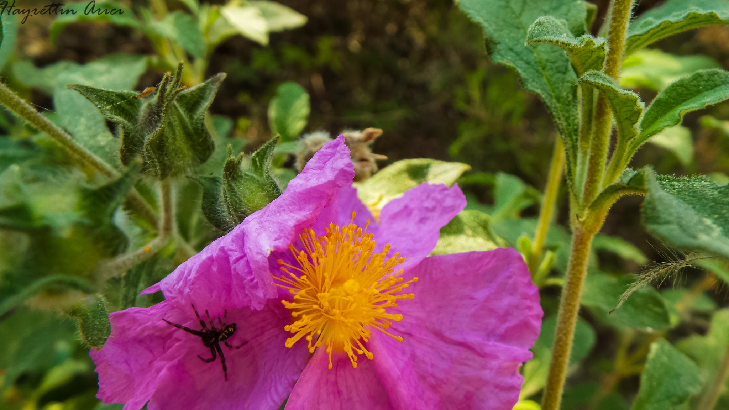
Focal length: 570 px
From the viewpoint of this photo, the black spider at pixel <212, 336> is 66 millimetres away.
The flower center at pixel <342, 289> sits 74 millimetres from the camera.
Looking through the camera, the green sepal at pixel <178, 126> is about 70 millimetres away.
